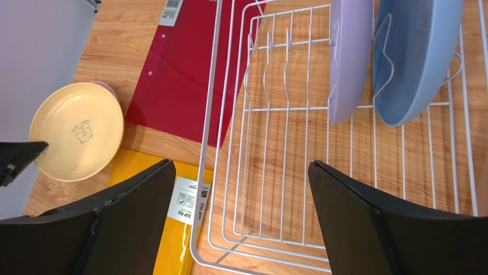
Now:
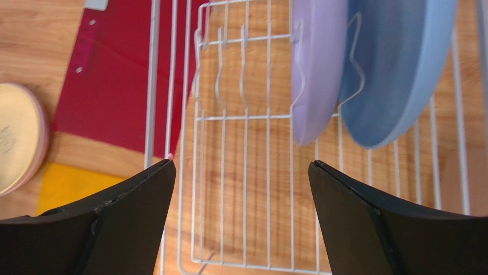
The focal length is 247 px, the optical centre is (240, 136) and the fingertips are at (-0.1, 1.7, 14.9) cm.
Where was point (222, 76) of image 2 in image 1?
[267, 76]
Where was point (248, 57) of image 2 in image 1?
[292, 59]
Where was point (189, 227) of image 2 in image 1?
[232, 207]
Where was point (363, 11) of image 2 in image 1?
[395, 10]
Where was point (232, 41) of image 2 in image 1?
[278, 45]
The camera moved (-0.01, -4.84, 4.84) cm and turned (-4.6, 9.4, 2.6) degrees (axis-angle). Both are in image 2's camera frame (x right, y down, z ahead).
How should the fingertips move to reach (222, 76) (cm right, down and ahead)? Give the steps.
In image 1: (267, 76)
Lens distortion: small
With the camera's turn undone = (267, 76) rotated by (4.6, -9.4, -2.6) degrees = (223, 54)
Disparity in y = 54 − 76 = -22 px
Pixels from centre = 54 − 136 = -82 px
Depth = (focal length × move down − pixels from centre × move ahead) / disparity = (247 × (-4.84) − (-82) × 4.84) / (-22) = (-1195.48 − (-396.88)) / (-22) = -798.6 / (-22) = 36.3 cm
Right of the camera ≈ -2.8 cm
Down from the camera ≈ -8.8 cm
Offset = (right, down, depth) − fingertips = (-2.8, -8.8, 36.3) − (-0.1, 1.7, 14.9) = (-2.7, -10.5, 21.4) cm
Between the fingers? no
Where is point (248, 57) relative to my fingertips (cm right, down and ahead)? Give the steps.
In image 1: (292, 59)
Lens distortion: small
With the camera's turn undone = (292, 59) rotated by (4.6, -9.4, -2.6) degrees = (248, 37)
Disparity in y = 37 − 57 = -20 px
Pixels from centre = 37 − 136 = -99 px
Depth = (focal length × move down − pixels from centre × move ahead) / disparity = (247 × (-4.84) − (-99) × 4.84) / (-20) = (-1195.48 − (-479.16)) / (-20) = -716.32 / (-20) = 35.8 cm
Right of the camera = (x − centre x) × depth / focal length = (248 − 240) × 35.8 / 247 = 1.2 cm
Down from the camera = (y − centre y) × depth / focal length = (57 − 136) × 35.8 / 247 = -11.5 cm
Offset = (right, down, depth) − fingertips = (1.2, -11.5, 35.8) − (-0.1, 1.7, 14.9) = (1.3, -13.2, 20.9) cm
Between the fingers? no
